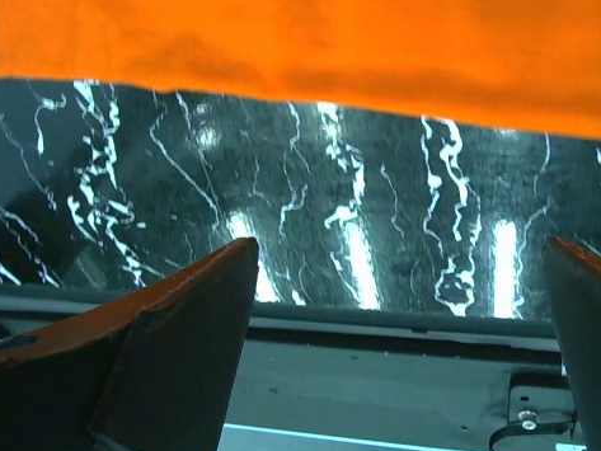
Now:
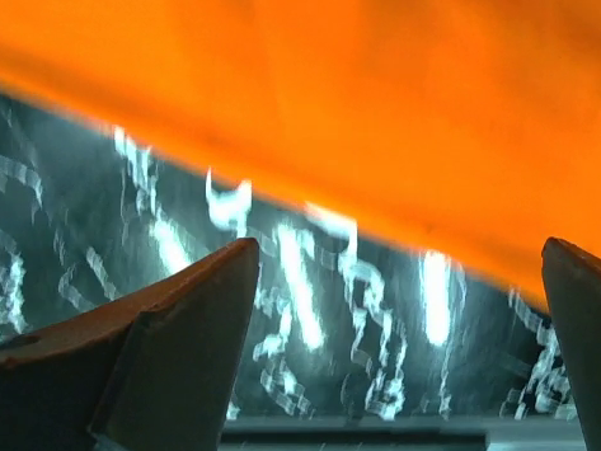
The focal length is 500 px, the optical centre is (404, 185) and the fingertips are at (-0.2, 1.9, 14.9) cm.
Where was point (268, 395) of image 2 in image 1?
[338, 274]
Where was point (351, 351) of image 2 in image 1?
[422, 230]
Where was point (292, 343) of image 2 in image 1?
[364, 215]
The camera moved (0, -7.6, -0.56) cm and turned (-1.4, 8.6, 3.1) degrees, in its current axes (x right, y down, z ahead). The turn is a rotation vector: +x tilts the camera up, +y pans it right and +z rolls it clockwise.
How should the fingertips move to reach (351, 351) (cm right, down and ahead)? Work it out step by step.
Match in image 1: (422, 230)
Lens distortion: small
Corrected for the turn = (422, 230) rotated by (1.4, -8.6, -3.1) degrees = (349, 219)
Shift in y = 219 − 351 = -132 px
Pixels from centre = 219 − 185 = 34 px
Depth = (focal length × move down − pixels from centre × move ahead) / shift = (500 × (-7.6) − 34 × (-0.56)) / (-132) = (-3800 − (-19.04)) / (-132) = -3780.96 / (-132) = 28.6 cm
Right of the camera = (x − centre x) × depth / focal length = (351 − 404) × 28.6 / 500 = -3.0 cm
Down from the camera = (y − centre y) × depth / focal length = (351 − 185) × 28.6 / 500 = 9.5 cm
Offset = (right, down, depth) − fingertips = (-3.0, 9.5, 28.6) − (-0.2, 1.9, 14.9) = (-2.8, 7.6, 13.7) cm
Between the fingers? no
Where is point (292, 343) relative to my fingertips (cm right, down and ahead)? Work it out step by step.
Match in image 1: (364, 215)
Lens distortion: small
Corrected for the turn = (364, 215) rotated by (1.4, -8.6, -3.1) degrees = (289, 208)
Shift in y = 208 − 343 = -135 px
Pixels from centre = 208 − 185 = 23 px
Depth = (focal length × move down − pixels from centre × move ahead) / shift = (500 × (-7.6) − 23 × (-0.56)) / (-135) = (-3800 − (-12.88)) / (-135) = -3787.12 / (-135) = 28.1 cm
Right of the camera = (x − centre x) × depth / focal length = (292 − 404) × 28.1 / 500 = -6.3 cm
Down from the camera = (y − centre y) × depth / focal length = (343 − 185) × 28.1 / 500 = 8.9 cm
Offset = (right, down, depth) − fingertips = (-6.3, 8.9, 28.1) − (-0.2, 1.9, 14.9) = (-6.1, 7.0, 13.2) cm
Between the fingers? no
